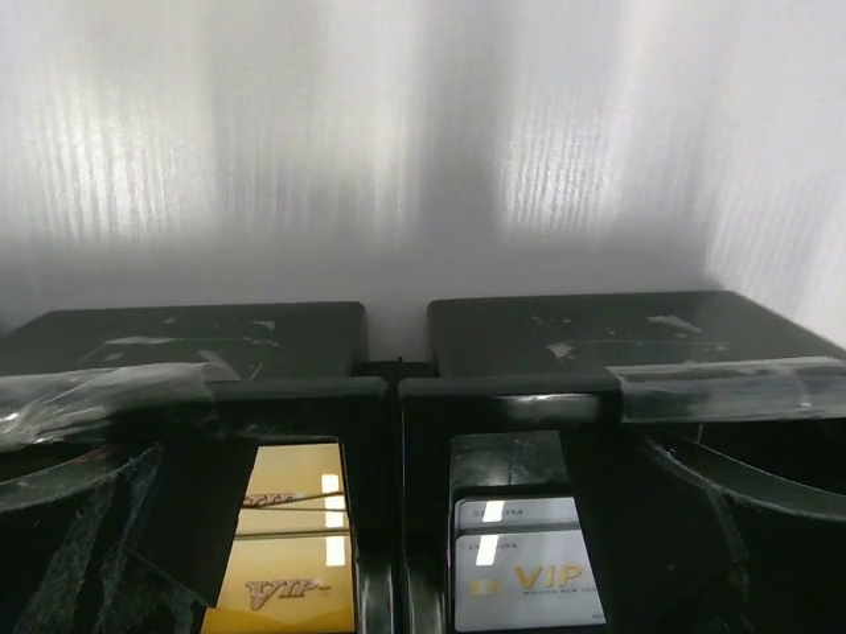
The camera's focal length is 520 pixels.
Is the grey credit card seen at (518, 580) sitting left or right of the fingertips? Right, no doubt.
